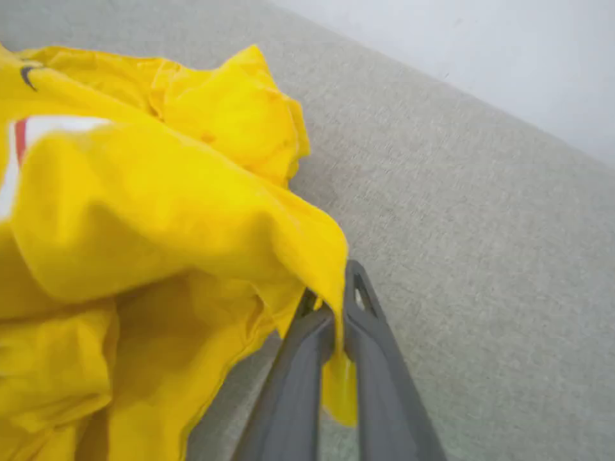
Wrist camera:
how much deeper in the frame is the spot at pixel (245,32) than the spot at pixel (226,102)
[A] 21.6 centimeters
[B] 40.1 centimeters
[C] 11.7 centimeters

C

